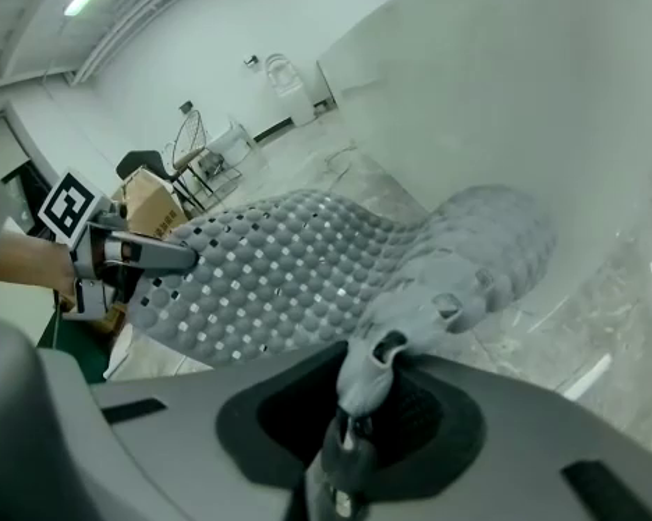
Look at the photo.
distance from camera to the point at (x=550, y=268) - 0.21 m
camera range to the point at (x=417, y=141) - 0.44 m
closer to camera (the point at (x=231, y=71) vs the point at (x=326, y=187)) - the point at (x=326, y=187)
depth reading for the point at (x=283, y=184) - 1.31 m
